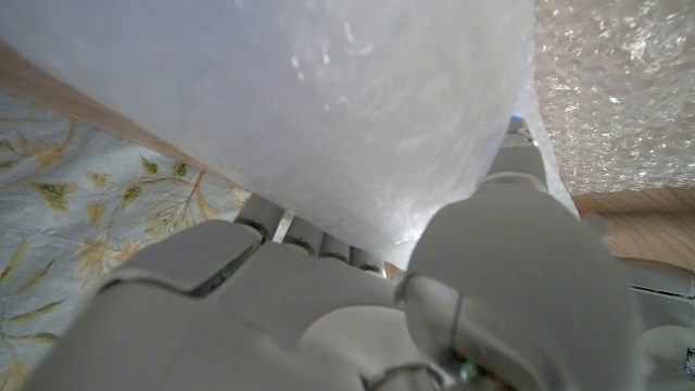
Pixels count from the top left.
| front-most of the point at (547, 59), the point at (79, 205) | The point at (547, 59) |
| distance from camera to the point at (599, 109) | 6 inches |
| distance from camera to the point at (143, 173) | 18 inches |
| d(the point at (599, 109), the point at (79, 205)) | 26 inches |
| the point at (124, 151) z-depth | 17 inches |
